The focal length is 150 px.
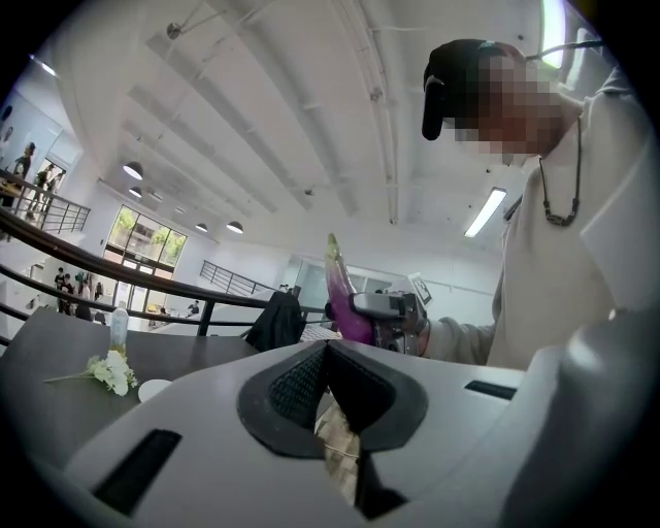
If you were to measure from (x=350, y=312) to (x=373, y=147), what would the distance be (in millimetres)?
2789

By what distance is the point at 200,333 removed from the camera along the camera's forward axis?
82.3cm

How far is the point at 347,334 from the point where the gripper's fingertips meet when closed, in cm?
9.2

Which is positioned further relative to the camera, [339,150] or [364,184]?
[364,184]

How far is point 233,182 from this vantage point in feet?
12.427

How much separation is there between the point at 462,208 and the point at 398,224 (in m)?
1.502

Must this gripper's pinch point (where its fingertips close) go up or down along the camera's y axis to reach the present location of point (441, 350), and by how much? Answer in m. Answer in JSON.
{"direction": "down", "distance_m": 0.097}

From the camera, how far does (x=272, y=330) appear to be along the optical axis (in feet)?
3.339

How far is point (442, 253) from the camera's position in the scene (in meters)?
2.979

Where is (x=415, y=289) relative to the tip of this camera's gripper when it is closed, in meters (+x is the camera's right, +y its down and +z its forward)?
(0.133, -0.011, 0.122)

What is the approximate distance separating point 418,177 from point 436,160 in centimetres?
46.2

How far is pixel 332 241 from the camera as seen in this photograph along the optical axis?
0.231 m

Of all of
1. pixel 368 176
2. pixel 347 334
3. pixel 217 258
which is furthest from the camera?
pixel 217 258

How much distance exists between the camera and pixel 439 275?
2.893 m

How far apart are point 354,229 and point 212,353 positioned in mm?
3917

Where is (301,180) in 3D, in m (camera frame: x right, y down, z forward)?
(-0.646, -2.028, 3.558)

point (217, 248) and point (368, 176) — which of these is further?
point (217, 248)

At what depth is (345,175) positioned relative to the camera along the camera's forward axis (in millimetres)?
2926

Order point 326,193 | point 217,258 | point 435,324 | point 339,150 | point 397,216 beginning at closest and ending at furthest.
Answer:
point 435,324, point 339,150, point 397,216, point 326,193, point 217,258

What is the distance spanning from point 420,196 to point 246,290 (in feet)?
18.363

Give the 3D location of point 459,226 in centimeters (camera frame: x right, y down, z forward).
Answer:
(283.5, -79.8, 274.5)

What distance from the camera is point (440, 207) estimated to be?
8.433ft

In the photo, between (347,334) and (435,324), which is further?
(435,324)

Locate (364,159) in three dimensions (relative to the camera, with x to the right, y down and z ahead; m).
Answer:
(0.636, -1.809, 2.387)

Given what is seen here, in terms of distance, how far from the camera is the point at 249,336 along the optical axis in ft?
3.197

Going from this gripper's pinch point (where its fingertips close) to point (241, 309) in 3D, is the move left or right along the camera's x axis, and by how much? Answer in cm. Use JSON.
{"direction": "left", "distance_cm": 155.0}

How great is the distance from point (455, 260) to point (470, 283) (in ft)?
1.904
